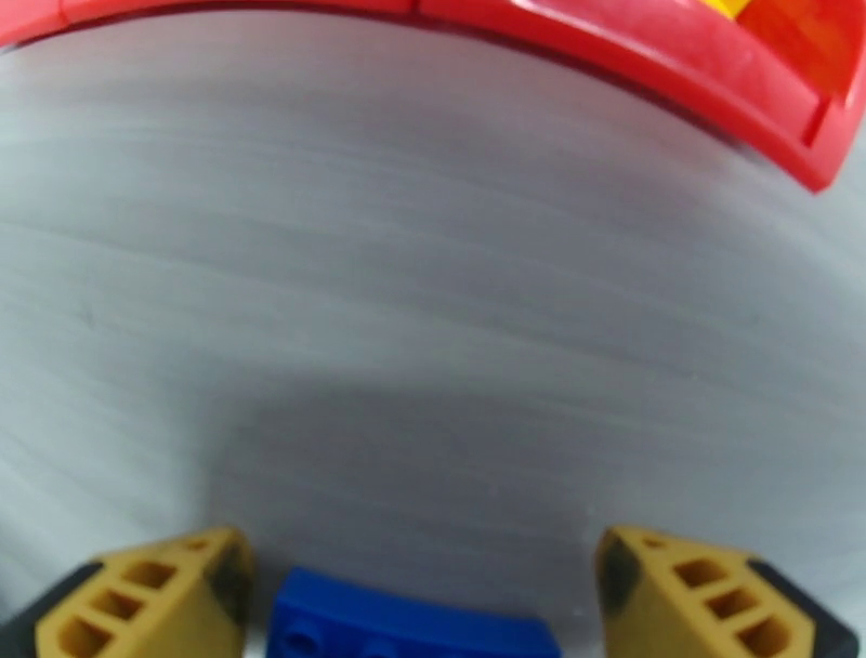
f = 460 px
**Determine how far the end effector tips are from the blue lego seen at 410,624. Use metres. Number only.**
0.017

